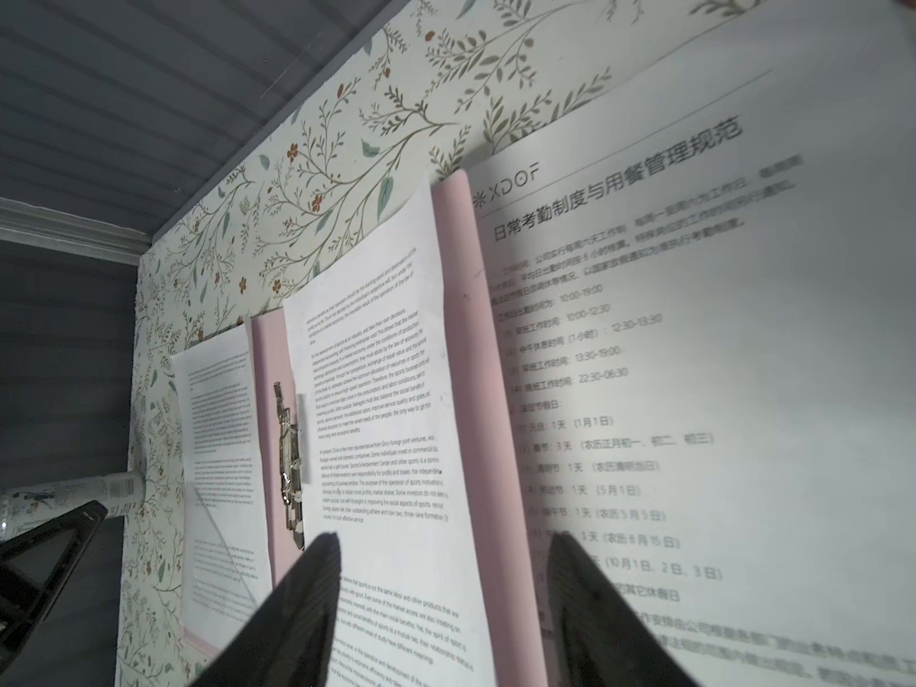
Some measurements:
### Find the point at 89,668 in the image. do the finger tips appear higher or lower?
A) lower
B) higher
B

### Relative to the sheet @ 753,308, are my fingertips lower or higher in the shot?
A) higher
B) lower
B

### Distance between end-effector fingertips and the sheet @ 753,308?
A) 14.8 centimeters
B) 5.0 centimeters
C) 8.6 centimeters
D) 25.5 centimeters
A

